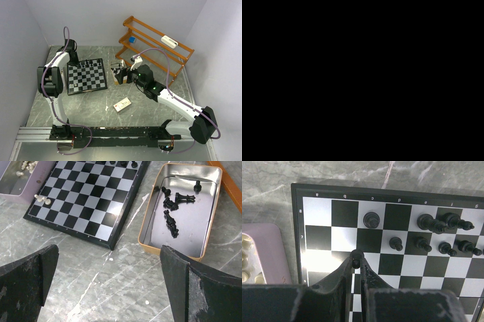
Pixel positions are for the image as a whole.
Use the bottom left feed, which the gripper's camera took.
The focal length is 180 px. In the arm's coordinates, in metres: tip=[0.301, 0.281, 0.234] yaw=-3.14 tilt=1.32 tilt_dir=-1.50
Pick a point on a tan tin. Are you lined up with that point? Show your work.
Tan tin: at (151, 216)
Where the gripper would land if lowered vertically: (146, 285)
Gap right in the picture ≈ 0.023 m
Gap up in the picture ≈ 0.142 m
Picture right, in the arm's axes = (cos(yaw), sin(yaw)) = (cos(-3.14), sin(-3.14)) = (-1.000, -0.002)
Picture up, in the arm's axes = (-sin(yaw), cos(yaw)) = (0.002, -1.000)
Move = gap right × picture right + gap up × picture up = 0.023 × (-1.000, -0.002) + 0.142 × (0.002, -1.000) = (-0.023, -0.142) m
Goal = tip + move = (0.301, 0.281) + (-0.023, -0.142) = (0.278, 0.139) m
Length of the move = √((-0.023)² + (-0.142)²) = 0.144 m
Lined up (within 0.02 m)? 0.144 ≥ 0.02, so no
